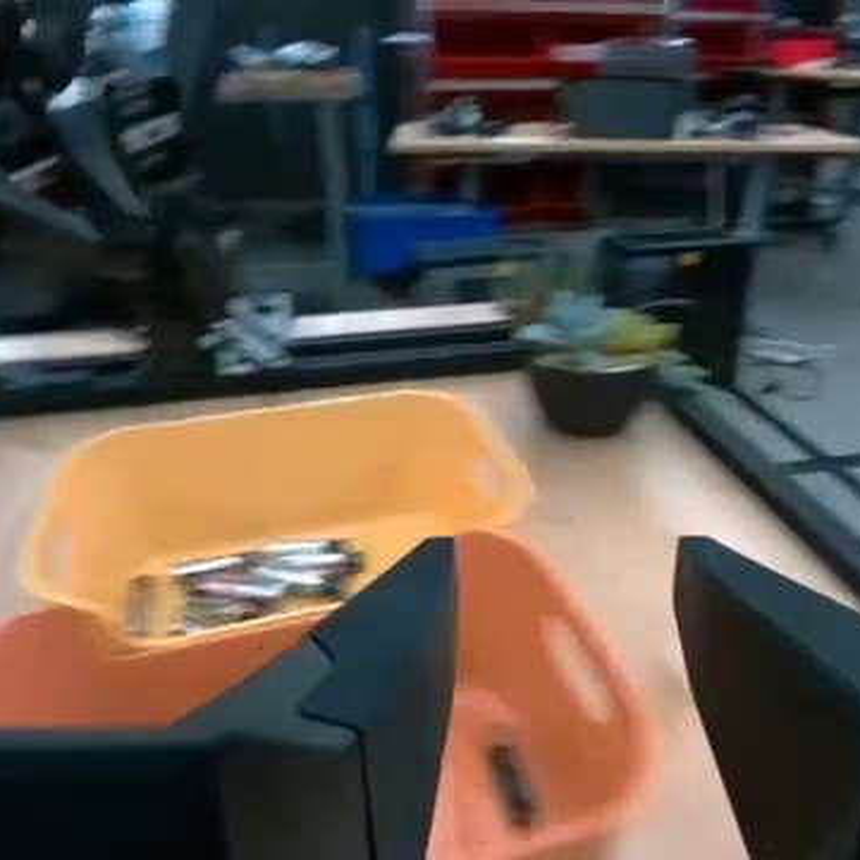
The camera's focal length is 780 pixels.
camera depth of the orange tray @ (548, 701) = 28.5 centimeters
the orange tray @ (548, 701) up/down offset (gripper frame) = 13.6 centimeters down
